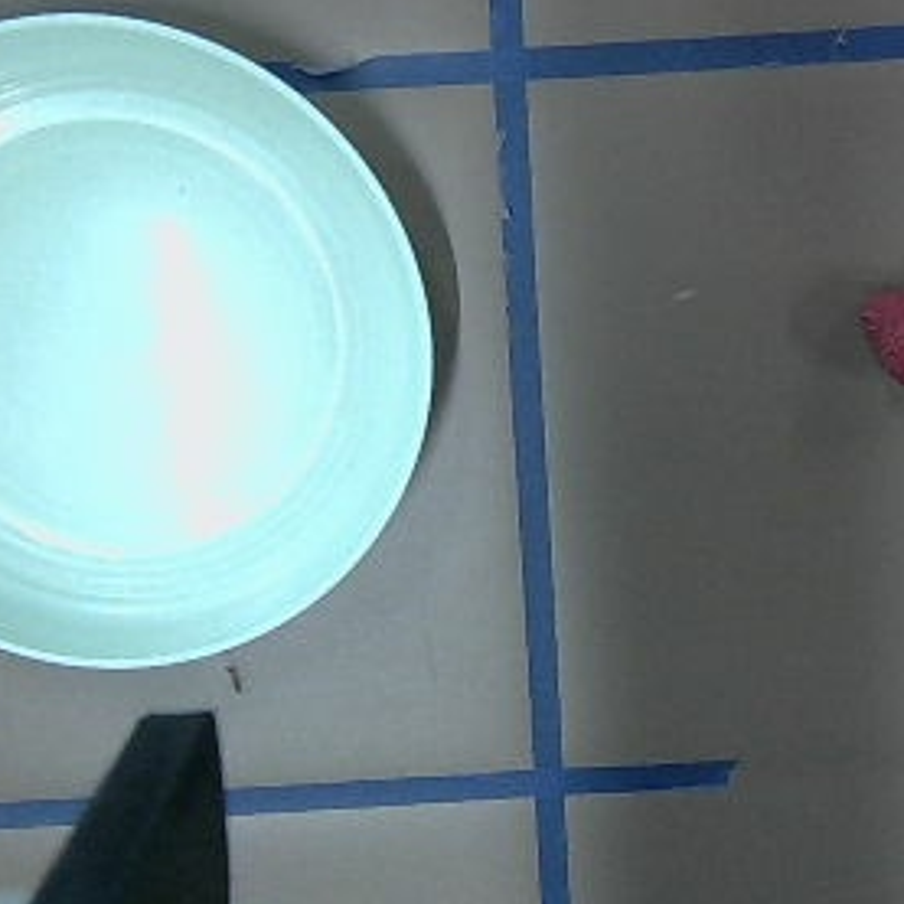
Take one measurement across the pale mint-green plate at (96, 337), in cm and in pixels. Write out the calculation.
True span ≈ 19.8 cm
Edge pixels: (94, 17), (94, 664)
Span in pixels = 664 - 17 = 647 px
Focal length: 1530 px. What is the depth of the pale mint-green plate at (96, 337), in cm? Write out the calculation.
Distance from the camera = focal length × true span / span in pixels = 1530 × 19.8 / 647 = 46.8 cm
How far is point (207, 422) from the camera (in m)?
0.48
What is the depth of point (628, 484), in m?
0.49
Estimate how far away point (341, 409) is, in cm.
47.2
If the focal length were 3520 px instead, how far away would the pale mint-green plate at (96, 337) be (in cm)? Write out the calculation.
Distance from the camera = focal length × true span / span in pixels = 3520 × 19.8 / 647 = 107.7 cm
